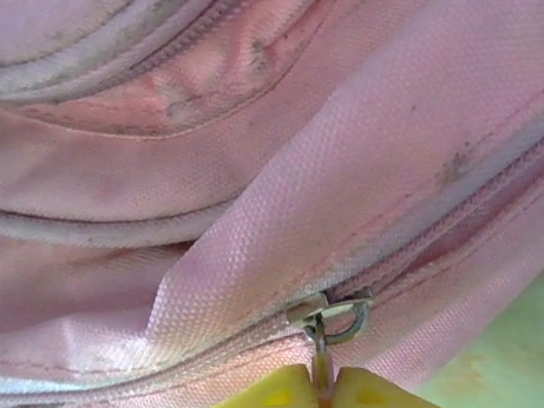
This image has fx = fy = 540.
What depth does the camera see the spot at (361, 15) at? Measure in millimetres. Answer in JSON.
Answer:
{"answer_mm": 119}
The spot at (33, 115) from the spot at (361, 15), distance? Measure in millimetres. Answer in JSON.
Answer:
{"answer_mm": 85}
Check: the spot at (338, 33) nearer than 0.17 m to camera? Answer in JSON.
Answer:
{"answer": true}
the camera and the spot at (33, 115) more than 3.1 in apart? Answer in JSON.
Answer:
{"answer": true}
